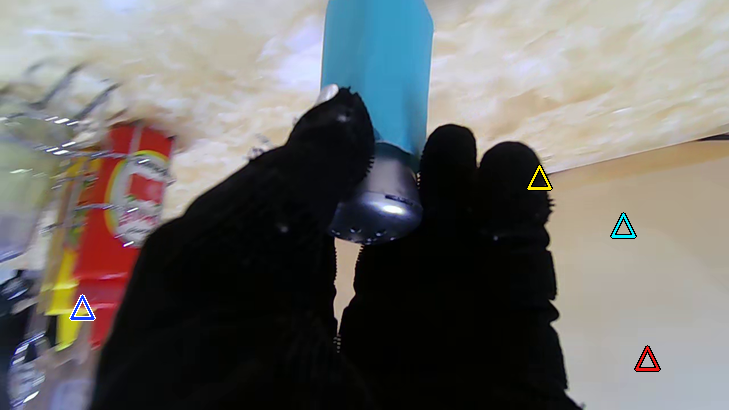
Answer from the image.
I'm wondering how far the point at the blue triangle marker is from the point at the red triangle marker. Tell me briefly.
About 44.8 centimeters, straight-line.
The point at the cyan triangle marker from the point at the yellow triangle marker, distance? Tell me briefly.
31.9 centimeters or so.
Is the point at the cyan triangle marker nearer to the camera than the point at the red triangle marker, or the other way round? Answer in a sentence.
The point at the red triangle marker is closer to the camera.
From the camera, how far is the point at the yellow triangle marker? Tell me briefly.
Somewhere near 9.6 centimeters.
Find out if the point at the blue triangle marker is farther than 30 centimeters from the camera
nope
